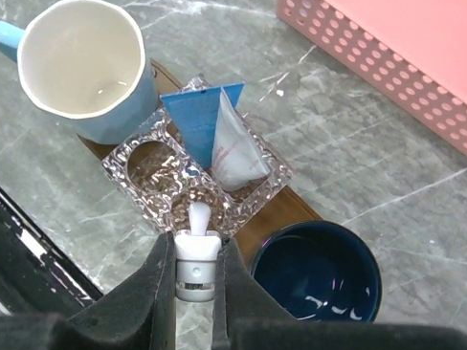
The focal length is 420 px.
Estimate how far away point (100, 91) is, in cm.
36.4
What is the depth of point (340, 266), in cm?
32.8
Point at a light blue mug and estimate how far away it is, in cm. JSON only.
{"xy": [77, 53], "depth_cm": 30.4}
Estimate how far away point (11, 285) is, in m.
0.383
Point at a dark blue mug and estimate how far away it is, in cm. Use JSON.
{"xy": [314, 265], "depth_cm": 35.6}
